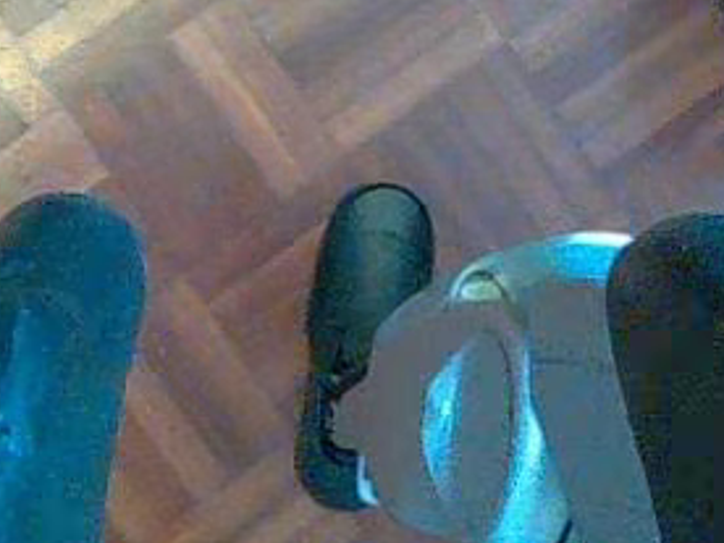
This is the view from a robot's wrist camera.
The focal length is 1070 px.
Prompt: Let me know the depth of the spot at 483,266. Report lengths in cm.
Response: 31.8 centimetres

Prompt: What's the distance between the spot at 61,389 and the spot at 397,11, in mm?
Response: 613 millimetres

